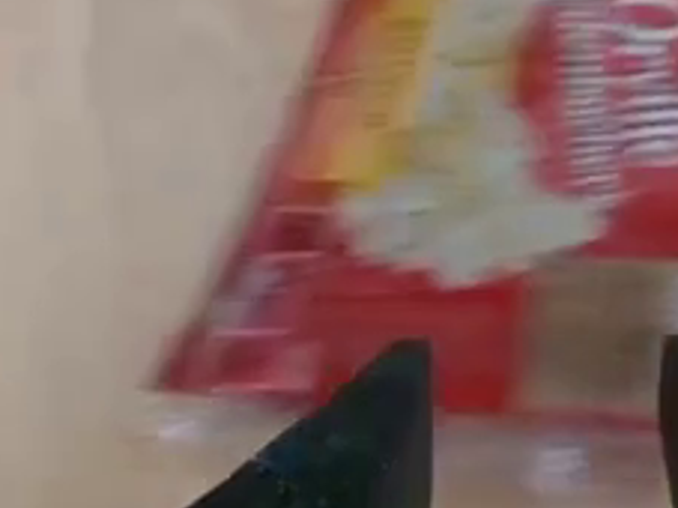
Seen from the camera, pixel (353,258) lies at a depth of 17 centimetres.
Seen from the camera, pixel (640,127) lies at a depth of 17 centimetres.
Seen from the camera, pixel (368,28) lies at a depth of 21 centimetres.
